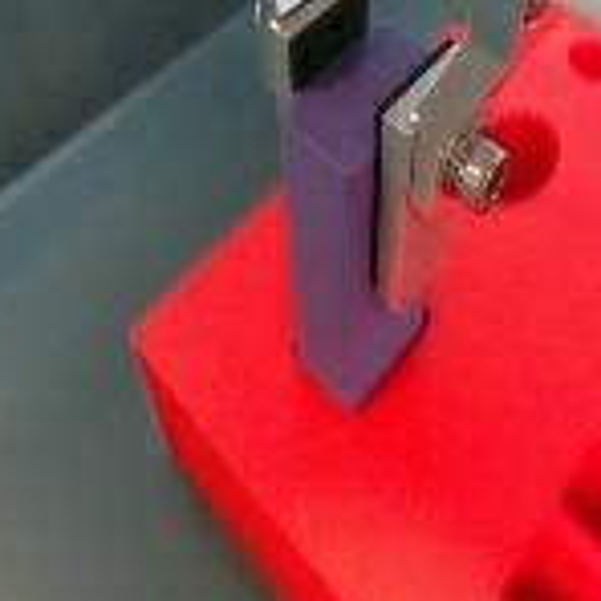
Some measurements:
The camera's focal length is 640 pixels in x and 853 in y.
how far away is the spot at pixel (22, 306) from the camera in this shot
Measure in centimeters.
25.3 centimeters

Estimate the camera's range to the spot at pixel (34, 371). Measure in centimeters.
23.8 centimeters

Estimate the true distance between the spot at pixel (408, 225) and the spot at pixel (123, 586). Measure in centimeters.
12.6 centimeters

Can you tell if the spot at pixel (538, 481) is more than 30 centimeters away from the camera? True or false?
False

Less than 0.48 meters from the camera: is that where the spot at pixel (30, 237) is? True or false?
True

